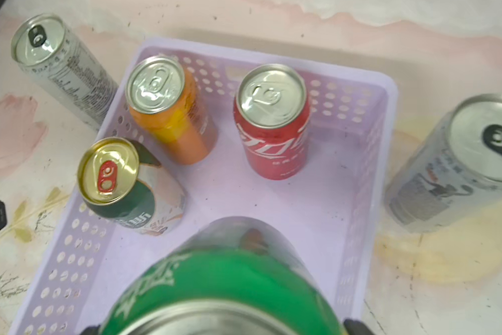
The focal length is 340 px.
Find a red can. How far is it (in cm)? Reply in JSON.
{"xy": [270, 109], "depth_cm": 26.5}
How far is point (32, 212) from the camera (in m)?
0.404
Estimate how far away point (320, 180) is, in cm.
35.0
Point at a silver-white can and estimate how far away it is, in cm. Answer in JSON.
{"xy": [486, 149], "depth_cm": 19.5}
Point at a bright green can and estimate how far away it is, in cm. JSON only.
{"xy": [220, 303], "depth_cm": 6.4}
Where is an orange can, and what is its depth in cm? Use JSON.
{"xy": [167, 107], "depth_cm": 28.2}
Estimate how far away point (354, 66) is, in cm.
39.2
